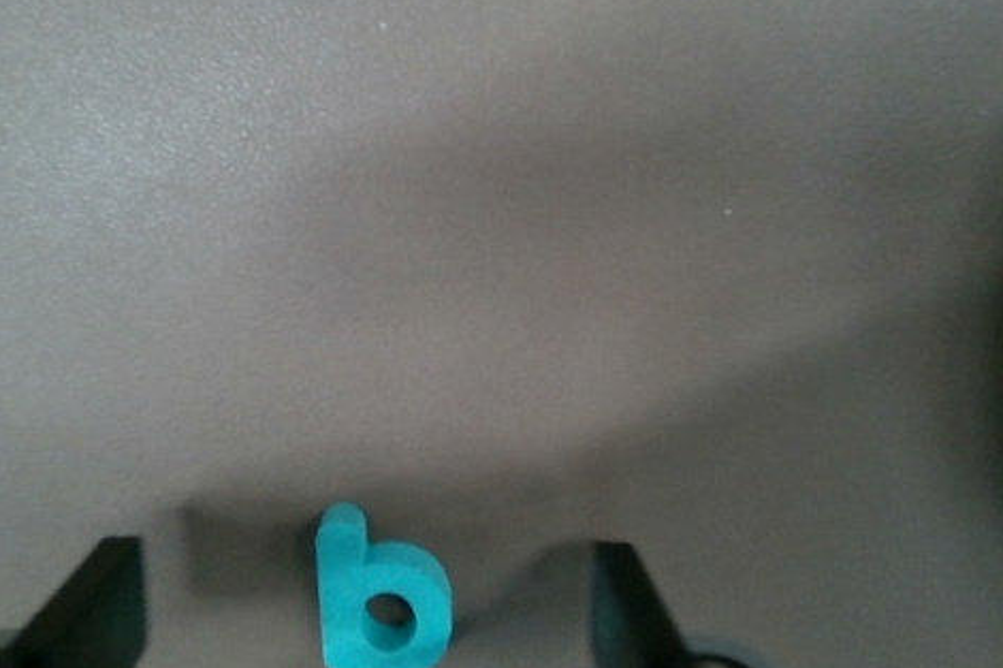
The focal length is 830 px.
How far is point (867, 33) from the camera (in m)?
0.14
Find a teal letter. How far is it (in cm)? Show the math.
Pixel: (355, 570)
Opposite edges: (319, 592), (451, 592)
Size in pixels = 451 - 319 = 132 px
Actual size ~ 2.4 cm
Distance = focal length * actual size / size in pixels = 830 * 2.4 / 132 = 15.1 cm
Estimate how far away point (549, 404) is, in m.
0.15
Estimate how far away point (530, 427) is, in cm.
15.2
